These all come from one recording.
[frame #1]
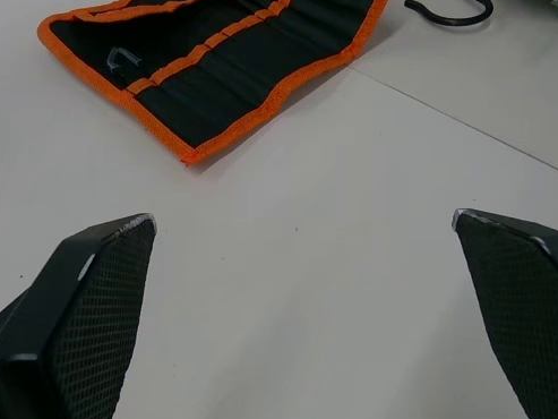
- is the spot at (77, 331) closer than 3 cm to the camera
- no
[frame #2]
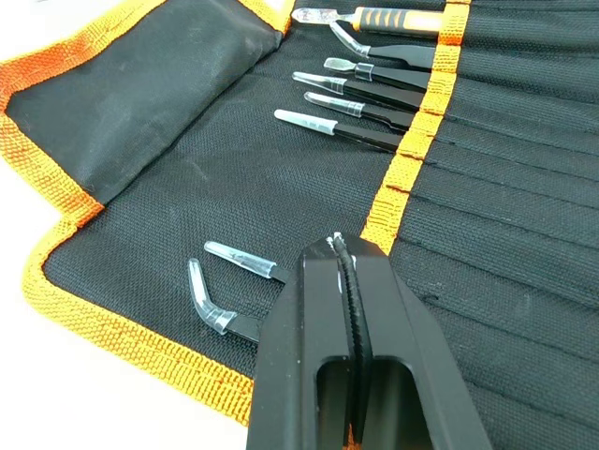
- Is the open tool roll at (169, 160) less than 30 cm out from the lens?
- yes
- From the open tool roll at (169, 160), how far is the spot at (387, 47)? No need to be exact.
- 11 cm
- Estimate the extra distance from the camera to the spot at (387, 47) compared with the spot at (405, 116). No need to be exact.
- 2 cm
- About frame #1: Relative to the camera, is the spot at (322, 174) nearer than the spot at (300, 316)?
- no
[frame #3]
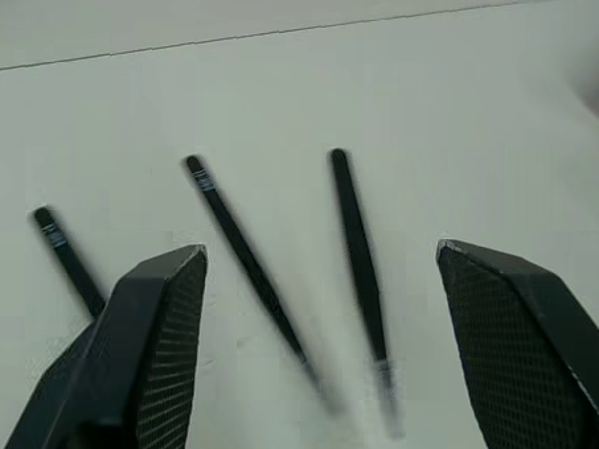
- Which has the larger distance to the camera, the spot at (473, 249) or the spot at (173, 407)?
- the spot at (473, 249)
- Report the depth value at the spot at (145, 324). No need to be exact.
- 7 cm
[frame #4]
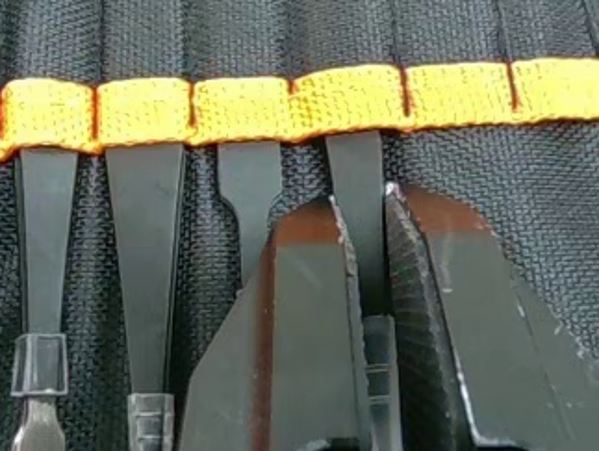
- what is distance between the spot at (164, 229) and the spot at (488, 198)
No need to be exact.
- 5 cm
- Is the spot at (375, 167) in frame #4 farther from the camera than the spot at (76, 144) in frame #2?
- no
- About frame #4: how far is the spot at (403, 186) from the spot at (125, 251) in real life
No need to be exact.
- 4 cm
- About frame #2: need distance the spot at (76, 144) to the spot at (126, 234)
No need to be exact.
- 4 cm
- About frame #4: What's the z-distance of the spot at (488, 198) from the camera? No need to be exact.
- 10 cm
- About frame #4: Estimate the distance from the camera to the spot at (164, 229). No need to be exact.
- 10 cm
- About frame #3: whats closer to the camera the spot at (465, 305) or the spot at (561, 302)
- the spot at (561, 302)
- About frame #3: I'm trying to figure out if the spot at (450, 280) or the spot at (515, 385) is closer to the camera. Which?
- the spot at (515, 385)
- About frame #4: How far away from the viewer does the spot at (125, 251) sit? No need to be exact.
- 10 cm
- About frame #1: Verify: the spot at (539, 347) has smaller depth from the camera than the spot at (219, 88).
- yes
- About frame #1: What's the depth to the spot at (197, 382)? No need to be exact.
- 16 cm
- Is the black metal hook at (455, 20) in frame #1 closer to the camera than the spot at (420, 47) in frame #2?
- no
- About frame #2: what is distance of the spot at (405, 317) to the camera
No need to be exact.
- 7 cm
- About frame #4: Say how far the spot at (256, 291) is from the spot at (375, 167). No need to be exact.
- 4 cm
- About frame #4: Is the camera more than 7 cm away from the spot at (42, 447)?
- yes
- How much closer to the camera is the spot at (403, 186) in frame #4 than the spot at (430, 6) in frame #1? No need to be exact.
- 24 cm
